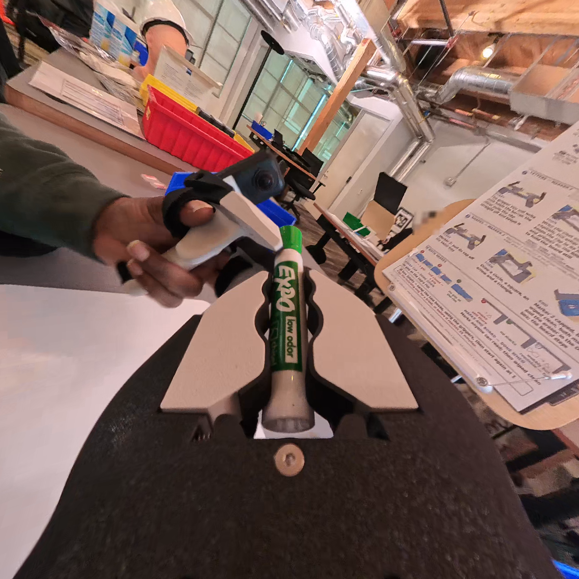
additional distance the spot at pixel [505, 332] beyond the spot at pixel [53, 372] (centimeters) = 15
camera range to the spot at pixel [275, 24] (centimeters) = 491
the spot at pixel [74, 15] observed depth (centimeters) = 200
